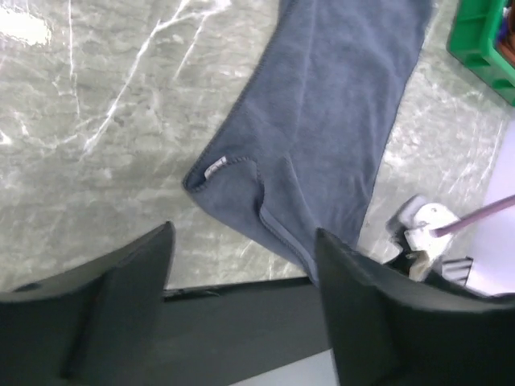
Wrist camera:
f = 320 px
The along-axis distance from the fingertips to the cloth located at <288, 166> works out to 5.8 inches.
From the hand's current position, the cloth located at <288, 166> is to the right.
